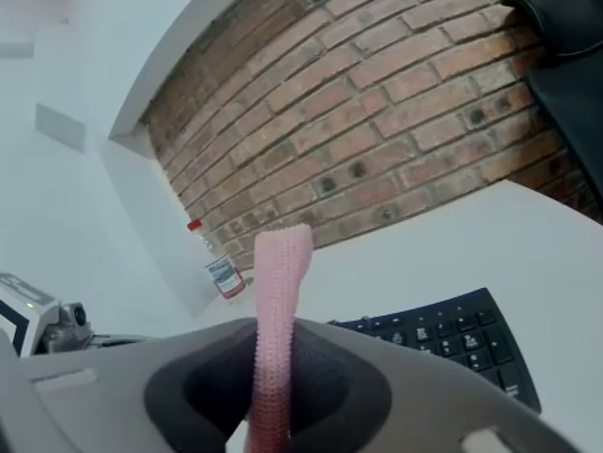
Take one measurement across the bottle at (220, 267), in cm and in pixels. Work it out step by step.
Real size: about 18.8 cm
Opposite edges: (192, 222), (236, 293)
Size in the image = sqrt((236 - 192)^2 + (293 - 222)^2) = 84 px
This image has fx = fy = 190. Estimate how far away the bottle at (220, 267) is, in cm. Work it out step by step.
Distance from the camera = focal length * real size / size in the image = 190 * 18.8 / 84 = 42.5 cm
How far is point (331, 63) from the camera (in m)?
0.35
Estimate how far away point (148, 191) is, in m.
0.63
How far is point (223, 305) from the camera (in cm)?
49.7
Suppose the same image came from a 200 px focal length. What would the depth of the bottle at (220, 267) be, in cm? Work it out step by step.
Distance from the camera = focal length * real size / size in the image = 200 * 18.8 / 84 = 44.8 cm
